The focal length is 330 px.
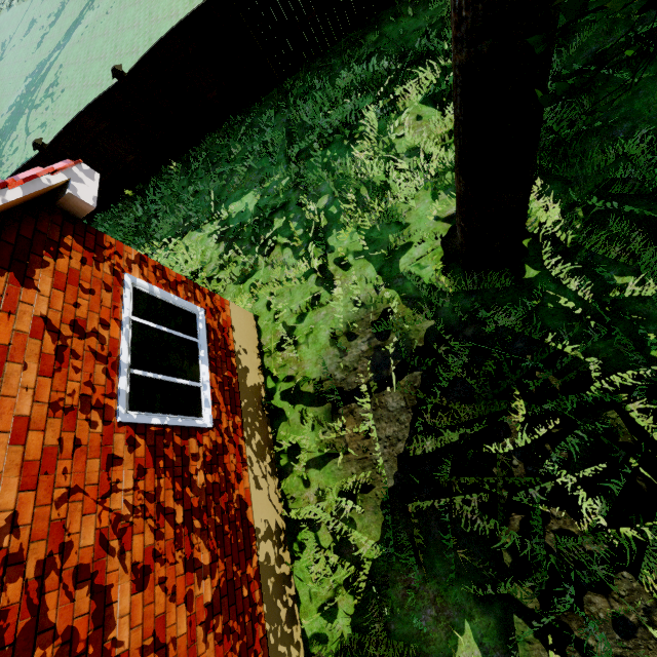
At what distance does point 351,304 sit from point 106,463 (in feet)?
14.0

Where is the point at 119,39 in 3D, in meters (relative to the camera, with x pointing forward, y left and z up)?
(17.05, 10.84, 15.00)

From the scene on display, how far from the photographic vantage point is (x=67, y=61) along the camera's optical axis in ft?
66.9

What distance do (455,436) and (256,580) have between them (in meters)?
3.34

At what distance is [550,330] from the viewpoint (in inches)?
181

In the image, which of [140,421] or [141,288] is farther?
[141,288]

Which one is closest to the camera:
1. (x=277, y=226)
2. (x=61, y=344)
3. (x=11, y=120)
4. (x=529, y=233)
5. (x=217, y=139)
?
(x=61, y=344)

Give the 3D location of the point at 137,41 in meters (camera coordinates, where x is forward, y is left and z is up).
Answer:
(15.78, 9.20, 13.78)

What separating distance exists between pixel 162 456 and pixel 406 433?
3.33 metres

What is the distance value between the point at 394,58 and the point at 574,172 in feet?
16.3

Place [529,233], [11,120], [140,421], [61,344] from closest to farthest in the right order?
1. [61,344]
2. [140,421]
3. [529,233]
4. [11,120]

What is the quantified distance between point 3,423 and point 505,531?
17.6 feet

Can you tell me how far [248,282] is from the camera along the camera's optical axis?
7.46 m

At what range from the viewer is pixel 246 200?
8.40 m

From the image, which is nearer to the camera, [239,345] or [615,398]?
[615,398]

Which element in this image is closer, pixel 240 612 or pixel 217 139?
pixel 240 612

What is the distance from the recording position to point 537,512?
3982 millimetres

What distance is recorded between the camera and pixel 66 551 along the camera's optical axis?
2.78 meters

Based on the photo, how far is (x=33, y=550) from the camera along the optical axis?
2.60m

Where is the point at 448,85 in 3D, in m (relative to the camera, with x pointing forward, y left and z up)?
(6.71, -2.44, 4.96)

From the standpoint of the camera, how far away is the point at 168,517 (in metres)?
3.68

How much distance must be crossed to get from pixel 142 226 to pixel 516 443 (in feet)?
36.3

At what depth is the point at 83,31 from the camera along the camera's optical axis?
2095 centimetres
